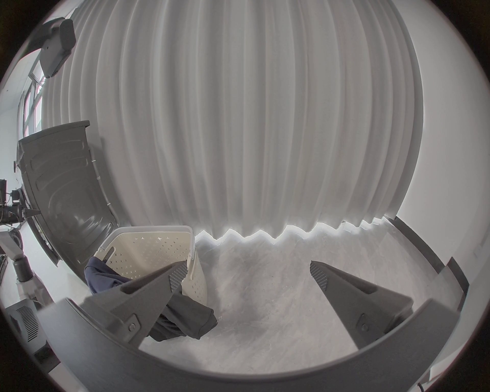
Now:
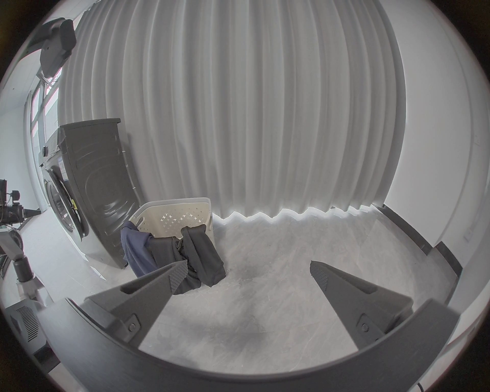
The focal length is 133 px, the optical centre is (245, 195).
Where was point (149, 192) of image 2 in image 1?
[129, 204]
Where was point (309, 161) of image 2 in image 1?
[323, 172]
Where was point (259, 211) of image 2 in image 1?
[259, 229]
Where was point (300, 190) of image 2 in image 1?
[309, 206]
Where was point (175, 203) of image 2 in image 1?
[150, 230]
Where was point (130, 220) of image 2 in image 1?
[96, 254]
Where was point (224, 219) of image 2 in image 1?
[217, 239]
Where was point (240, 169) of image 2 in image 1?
[235, 181]
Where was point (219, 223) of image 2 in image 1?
[211, 244]
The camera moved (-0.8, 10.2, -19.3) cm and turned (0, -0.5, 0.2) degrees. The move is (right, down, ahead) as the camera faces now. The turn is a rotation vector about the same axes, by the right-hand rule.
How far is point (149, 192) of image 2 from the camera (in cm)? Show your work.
In image 1: (129, 204)
Lens distortion: too large to triangulate
Estimated depth: about 94.1 cm
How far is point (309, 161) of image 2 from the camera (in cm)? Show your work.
In image 1: (323, 172)
Lens distortion: too large to triangulate
Estimated depth: about 85.2 cm
